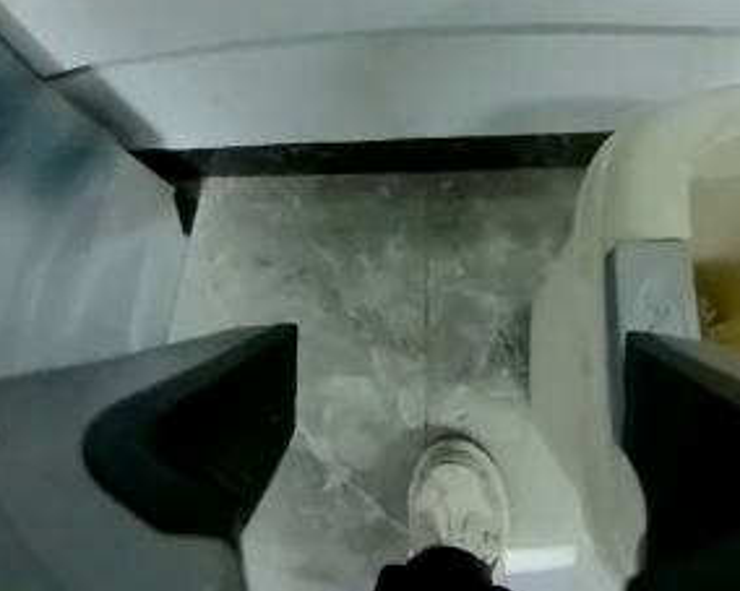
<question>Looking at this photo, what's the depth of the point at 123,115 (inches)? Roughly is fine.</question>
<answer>The point at 123,115 sits about 18 in away.</answer>
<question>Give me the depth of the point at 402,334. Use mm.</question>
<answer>I'd say 519 mm.</answer>
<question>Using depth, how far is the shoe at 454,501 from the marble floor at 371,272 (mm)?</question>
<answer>~289 mm</answer>
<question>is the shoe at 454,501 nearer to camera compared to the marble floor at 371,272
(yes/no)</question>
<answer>yes</answer>
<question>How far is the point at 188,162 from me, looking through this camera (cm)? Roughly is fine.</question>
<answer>It's roughly 58 cm from the lens.</answer>
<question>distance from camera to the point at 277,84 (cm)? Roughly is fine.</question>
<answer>Roughly 36 cm from the viewpoint.</answer>
